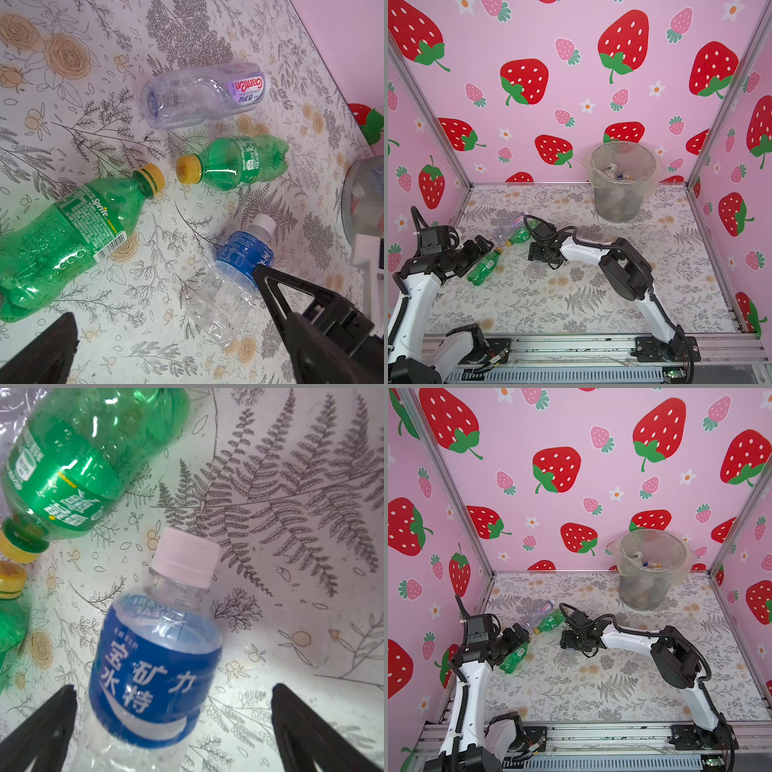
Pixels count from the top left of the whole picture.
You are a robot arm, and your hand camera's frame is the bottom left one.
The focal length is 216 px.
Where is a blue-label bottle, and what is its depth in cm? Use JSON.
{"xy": [156, 653], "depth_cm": 8.7}
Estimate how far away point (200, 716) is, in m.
0.144
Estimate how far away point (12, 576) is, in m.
0.187
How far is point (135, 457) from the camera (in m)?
0.124
